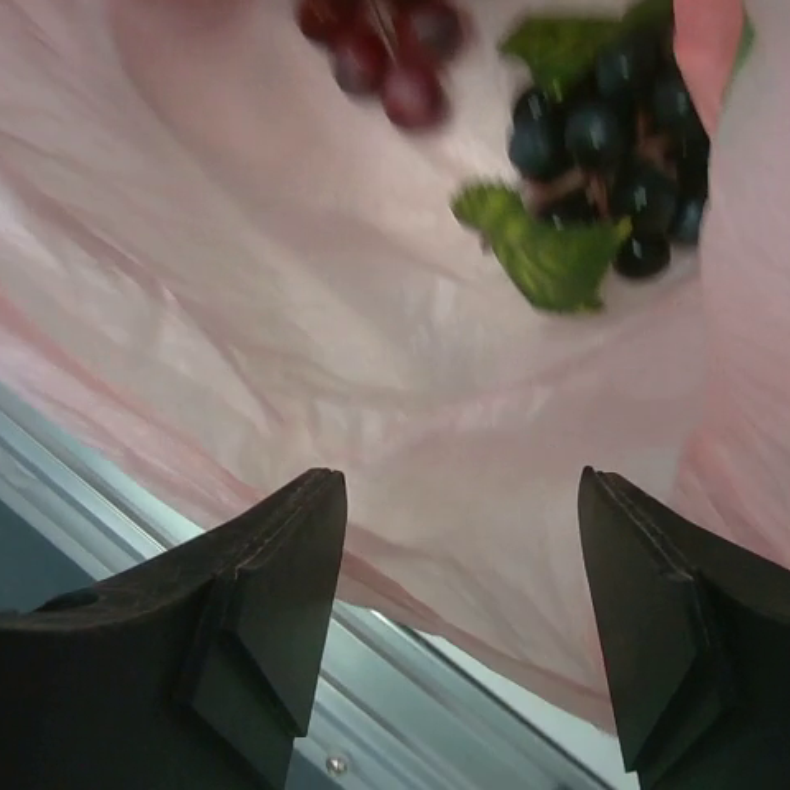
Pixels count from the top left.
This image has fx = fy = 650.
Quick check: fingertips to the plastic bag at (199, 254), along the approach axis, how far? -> Approximately 0.125 m.
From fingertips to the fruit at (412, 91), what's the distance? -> Roughly 0.127 m.
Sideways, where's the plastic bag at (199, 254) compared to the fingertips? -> Looks like 0.101 m to the left.
